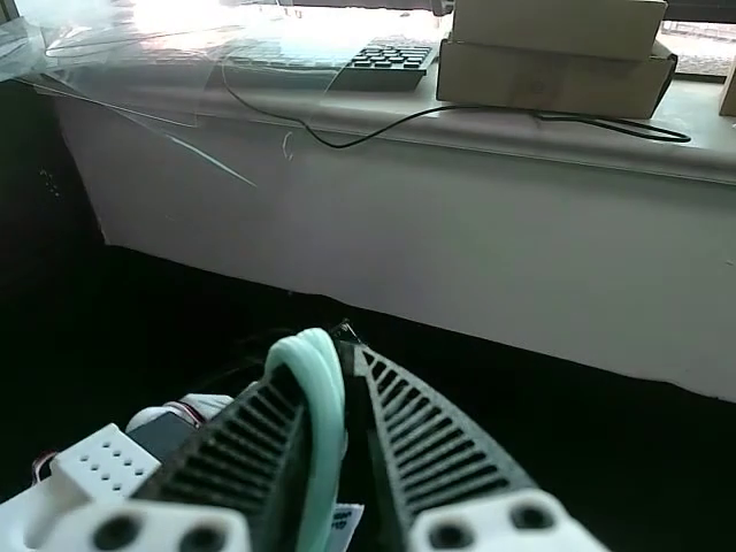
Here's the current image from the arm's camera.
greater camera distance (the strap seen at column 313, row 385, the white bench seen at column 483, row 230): the white bench
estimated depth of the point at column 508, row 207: 47.2 cm
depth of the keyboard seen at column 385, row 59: 48.9 cm
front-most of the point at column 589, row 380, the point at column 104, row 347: the point at column 589, row 380
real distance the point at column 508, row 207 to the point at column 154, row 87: 37.7 cm
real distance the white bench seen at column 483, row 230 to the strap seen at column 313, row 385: 41.2 cm
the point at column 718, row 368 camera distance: 49.6 cm
